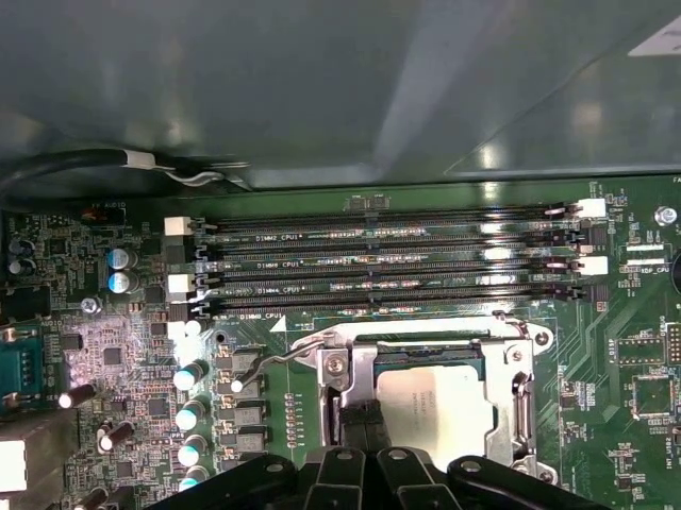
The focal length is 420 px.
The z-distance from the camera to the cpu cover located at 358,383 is 15.9 cm.
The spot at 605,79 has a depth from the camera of 7.4 cm.
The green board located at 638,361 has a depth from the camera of 16.8 cm.
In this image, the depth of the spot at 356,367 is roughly 15.9 cm.
